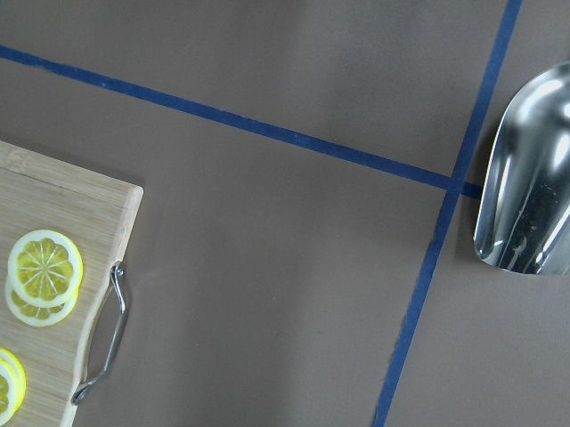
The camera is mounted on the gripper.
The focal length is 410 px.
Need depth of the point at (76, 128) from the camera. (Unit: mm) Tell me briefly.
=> Somewhere near 330 millimetres.
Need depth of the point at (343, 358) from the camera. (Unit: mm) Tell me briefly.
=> Somewhere near 314 millimetres.
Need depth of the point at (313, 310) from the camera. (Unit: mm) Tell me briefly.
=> Somewhere near 316 millimetres.
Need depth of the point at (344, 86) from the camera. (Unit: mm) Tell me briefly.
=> Somewhere near 312 millimetres.
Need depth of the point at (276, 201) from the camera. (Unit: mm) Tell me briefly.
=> Somewhere near 318 millimetres.
